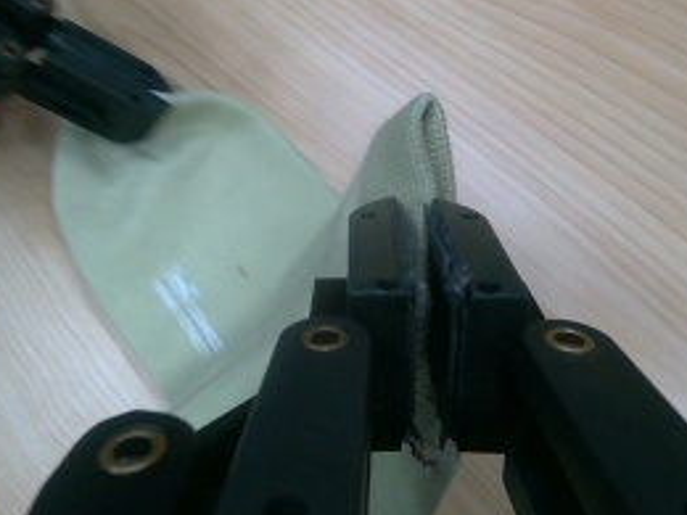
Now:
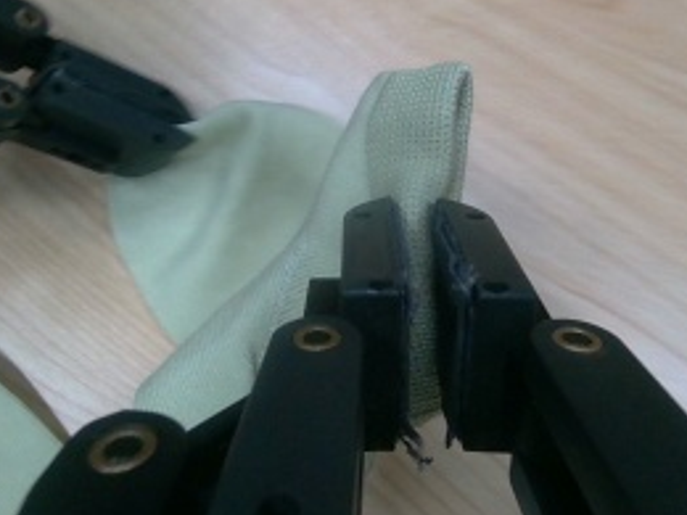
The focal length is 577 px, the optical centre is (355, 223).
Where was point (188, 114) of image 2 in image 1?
moved
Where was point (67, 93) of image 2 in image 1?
moved
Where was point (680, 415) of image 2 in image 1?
on the gripper
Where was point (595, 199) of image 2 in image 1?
out of view
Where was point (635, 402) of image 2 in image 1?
on the gripper
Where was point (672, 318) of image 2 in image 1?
out of view
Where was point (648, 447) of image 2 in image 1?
on the gripper
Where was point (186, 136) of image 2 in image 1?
moved
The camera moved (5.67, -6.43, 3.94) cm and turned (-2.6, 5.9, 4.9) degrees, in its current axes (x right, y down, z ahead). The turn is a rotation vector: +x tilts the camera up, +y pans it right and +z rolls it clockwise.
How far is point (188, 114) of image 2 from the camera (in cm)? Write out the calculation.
In image 1: it moved, so can't triangulate
Depth ≈ 17.7 cm
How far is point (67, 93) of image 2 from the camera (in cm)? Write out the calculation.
In image 1: it moved, so can't triangulate
Depth ≈ 14.5 cm
